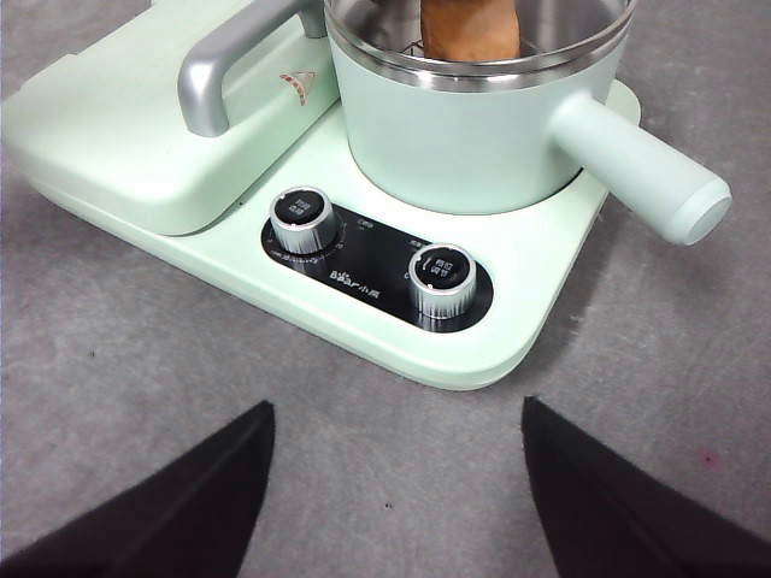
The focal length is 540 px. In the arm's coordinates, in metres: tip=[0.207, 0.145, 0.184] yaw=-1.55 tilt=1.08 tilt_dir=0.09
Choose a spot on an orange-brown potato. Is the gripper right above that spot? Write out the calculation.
Orange-brown potato: pixel (464, 30)
Where the gripper would land: below the picture
Error right in the picture: about 0.032 m
Error up in the picture: about 0.223 m
Picture right, in the arm's axes = (cos(yaw), sin(yaw)) = (cos(-1.55), sin(-1.55)) = (0.021, -1.000)
Picture up, in the arm's axes = (-sin(yaw), cos(yaw)) = (1.000, 0.021)
Move = error right * picture right + error up * picture up = 0.032 * (0.021, -1.000) + 0.223 * (1.000, 0.021) = (0.224, -0.027) m
New position = tip + move = (0.207, 0.145) + (0.224, -0.027) = (0.431, 0.118) m
Distance to move = sqrt(0.224^2 + (-0.027)^2) = 0.226 m
Lined up (within 0.02 m)? 0.226 >= 0.02, so no
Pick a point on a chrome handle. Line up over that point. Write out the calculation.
Chrome handle: pixel (212, 57)
Where the gripper would land: below the picture
Error right in the picture: about -0.100 m
Error up in the picture: about 0.222 m
Picture right, in the arm's axes = (cos(yaw), sin(yaw)) = (cos(-1.55), sin(-1.55)) = (0.021, -1.000)
Picture up, in the arm's axes = (-sin(yaw), cos(yaw)) = (1.000, 0.021)
Move = error right * picture right + error up * picture up = -0.100 * (0.021, -1.000) + 0.222 * (1.000, 0.021) = (0.220, 0.105) m
New position = tip + move = (0.207, 0.145) + (0.220, 0.105) = (0.427, 0.250) m
Distance to move = sqrt(0.220^2 + 0.105^2) = 0.244 m
Lined up to begin with (within 0.02 m)? 0.244 >= 0.02, so no
